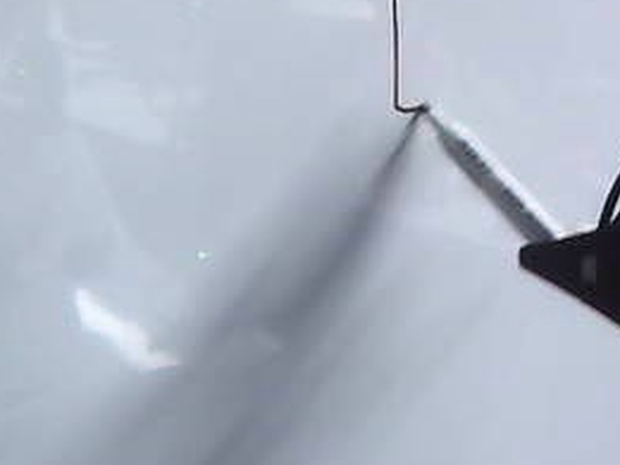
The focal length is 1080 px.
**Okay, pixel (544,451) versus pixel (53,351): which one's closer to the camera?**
pixel (53,351)

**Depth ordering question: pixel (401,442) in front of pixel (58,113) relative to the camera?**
nope

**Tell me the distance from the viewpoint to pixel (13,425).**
48.1 centimeters

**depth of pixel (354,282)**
57.6 centimeters

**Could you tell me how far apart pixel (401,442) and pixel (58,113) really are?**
28.7 centimeters

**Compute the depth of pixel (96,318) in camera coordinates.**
49.3 centimeters

